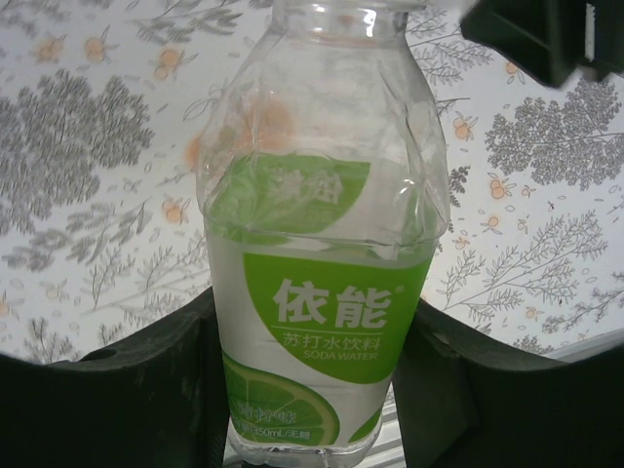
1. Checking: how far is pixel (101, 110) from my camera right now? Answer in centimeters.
Approximately 25.9 centimeters.
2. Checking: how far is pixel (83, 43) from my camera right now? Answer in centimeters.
Approximately 24.9 centimeters.
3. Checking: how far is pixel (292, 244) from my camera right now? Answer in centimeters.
Approximately 8.8 centimeters.
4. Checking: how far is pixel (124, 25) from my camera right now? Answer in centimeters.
Approximately 25.0 centimeters.
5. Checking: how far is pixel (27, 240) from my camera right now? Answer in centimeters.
Approximately 26.9 centimeters.
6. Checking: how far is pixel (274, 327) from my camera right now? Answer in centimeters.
Approximately 9.5 centimeters.
